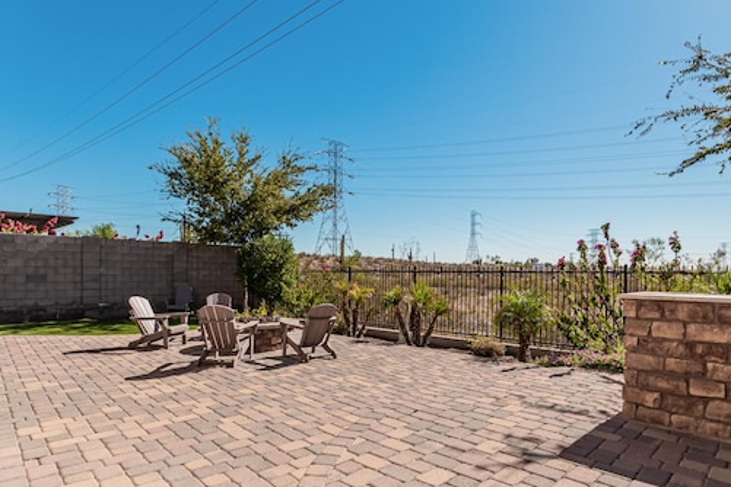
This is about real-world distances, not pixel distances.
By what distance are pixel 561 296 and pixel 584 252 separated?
894 mm

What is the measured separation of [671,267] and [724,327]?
406cm

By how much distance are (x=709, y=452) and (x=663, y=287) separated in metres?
4.22

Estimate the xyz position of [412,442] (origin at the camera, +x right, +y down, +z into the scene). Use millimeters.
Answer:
(394, 1659, 3334)

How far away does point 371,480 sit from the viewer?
2697 mm

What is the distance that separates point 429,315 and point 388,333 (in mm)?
1282

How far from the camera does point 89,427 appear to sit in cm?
400

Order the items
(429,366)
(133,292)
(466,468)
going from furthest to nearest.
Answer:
1. (133,292)
2. (429,366)
3. (466,468)

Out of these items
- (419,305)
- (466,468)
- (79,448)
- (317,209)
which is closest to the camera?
(466,468)

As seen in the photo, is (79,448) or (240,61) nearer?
(79,448)

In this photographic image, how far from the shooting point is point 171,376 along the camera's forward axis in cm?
595

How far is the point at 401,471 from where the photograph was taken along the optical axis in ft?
9.21

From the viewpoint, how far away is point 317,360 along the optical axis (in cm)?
698

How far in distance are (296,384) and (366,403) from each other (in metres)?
1.31

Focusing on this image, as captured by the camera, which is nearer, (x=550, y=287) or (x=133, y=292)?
(x=550, y=287)

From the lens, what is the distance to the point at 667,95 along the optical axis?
290 inches

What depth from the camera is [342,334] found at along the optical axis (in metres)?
10.3

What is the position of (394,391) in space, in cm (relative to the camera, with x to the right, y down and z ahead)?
(37, 183, 499)

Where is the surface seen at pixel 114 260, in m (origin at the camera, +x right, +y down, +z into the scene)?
(-7.41, 0.55, 13.04)

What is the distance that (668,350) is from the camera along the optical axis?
3.49 meters

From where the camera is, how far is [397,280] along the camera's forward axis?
9.61 meters

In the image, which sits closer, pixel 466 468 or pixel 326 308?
pixel 466 468

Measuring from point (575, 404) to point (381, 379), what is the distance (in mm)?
2470
